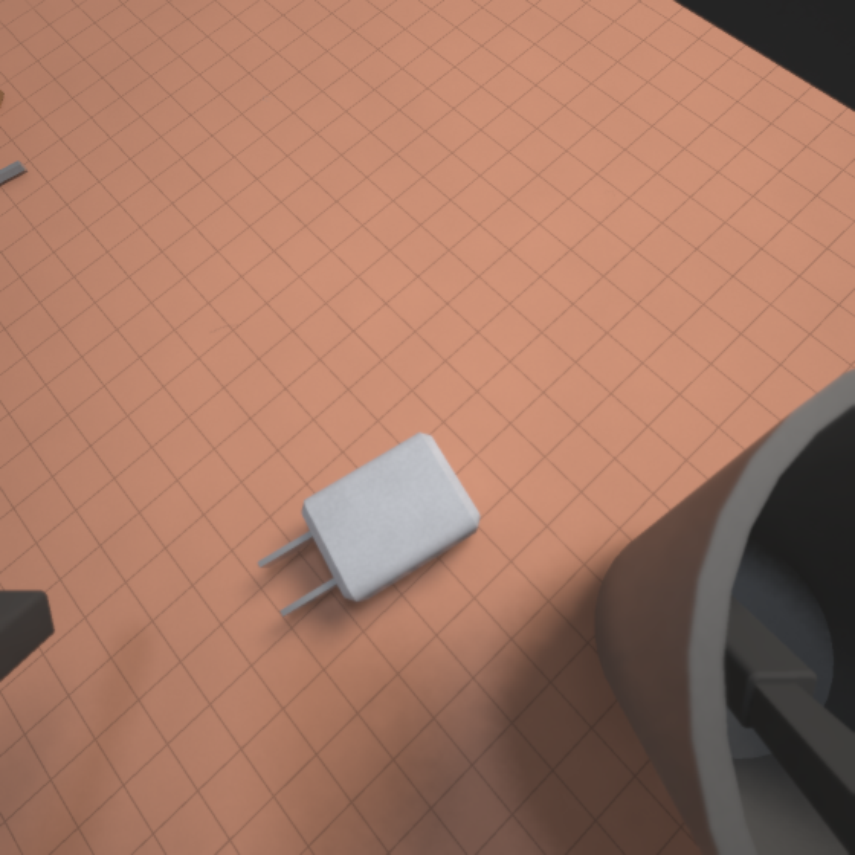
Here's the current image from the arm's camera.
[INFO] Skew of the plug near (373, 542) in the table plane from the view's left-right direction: 31 deg
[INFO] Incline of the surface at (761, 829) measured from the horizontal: 82 deg
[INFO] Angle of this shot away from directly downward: 16 deg
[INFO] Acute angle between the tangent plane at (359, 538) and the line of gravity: 90 deg
